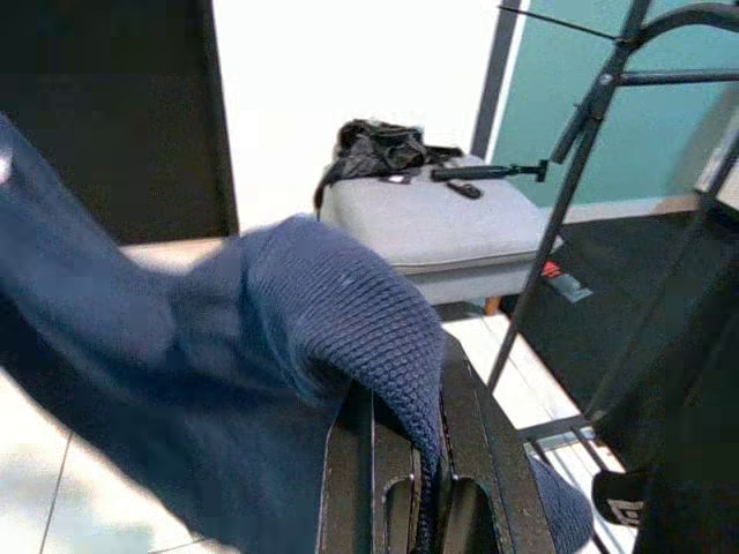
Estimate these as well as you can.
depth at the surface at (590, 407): 100cm.
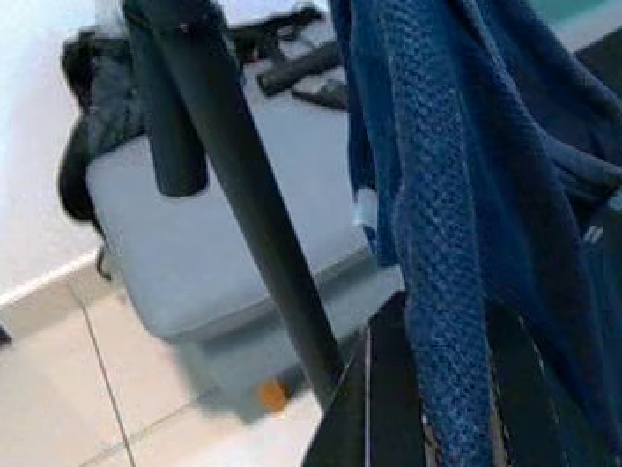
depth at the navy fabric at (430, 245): 7cm.
